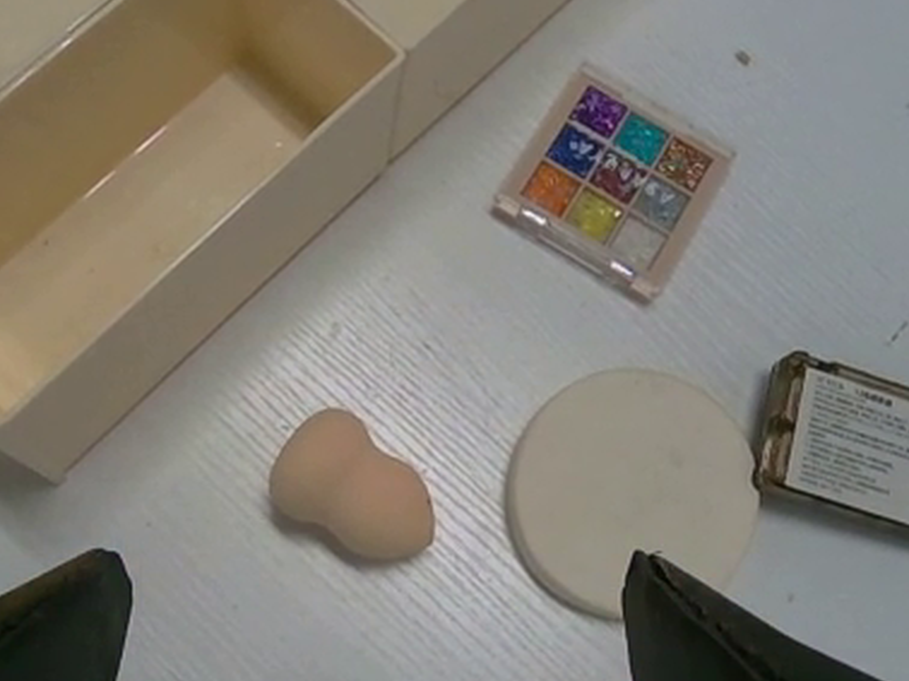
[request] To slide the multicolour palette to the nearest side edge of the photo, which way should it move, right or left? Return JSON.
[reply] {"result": "right"}
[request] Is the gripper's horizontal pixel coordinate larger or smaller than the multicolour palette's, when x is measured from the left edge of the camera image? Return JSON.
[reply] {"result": "smaller"}
